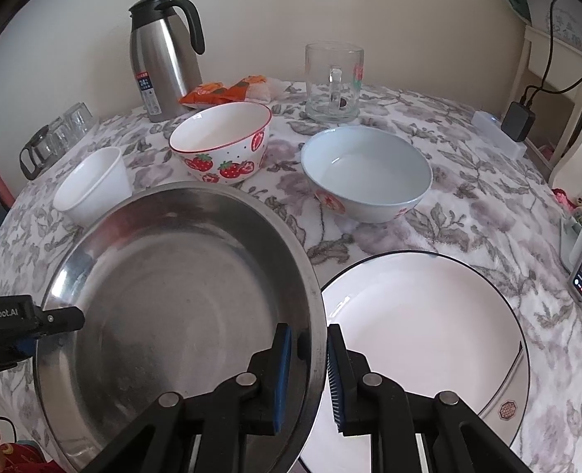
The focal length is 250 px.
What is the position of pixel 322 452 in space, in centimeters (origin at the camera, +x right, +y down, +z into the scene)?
(1.7, 12.3, 10.6)

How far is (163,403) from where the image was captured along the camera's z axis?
5.7cm

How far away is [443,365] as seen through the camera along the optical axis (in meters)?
0.143

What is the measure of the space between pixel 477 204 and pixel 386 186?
0.125 meters

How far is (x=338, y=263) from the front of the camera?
20.2 cm

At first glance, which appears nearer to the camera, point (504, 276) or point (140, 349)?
point (140, 349)

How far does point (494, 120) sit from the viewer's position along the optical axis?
0.322 metres

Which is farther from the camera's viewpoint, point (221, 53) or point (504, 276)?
point (221, 53)

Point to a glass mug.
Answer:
(334,80)

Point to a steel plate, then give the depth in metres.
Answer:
(175, 303), 0.161 metres

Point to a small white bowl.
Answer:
[92,184]

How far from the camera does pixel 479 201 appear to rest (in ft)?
0.771

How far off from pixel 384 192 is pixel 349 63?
0.194 m

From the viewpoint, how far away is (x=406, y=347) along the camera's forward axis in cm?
15.5

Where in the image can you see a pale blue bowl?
(367, 171)

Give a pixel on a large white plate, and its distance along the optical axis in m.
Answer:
(423, 345), 0.155 m

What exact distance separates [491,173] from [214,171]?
358 mm

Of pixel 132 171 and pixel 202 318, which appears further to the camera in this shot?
pixel 132 171

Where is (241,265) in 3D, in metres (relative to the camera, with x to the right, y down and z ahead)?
(-0.033, 0.019, 0.167)

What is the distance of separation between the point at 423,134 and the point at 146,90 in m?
0.482

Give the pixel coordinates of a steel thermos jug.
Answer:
(162, 55)

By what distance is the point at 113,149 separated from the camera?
0.258 meters

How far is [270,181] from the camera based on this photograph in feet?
0.882
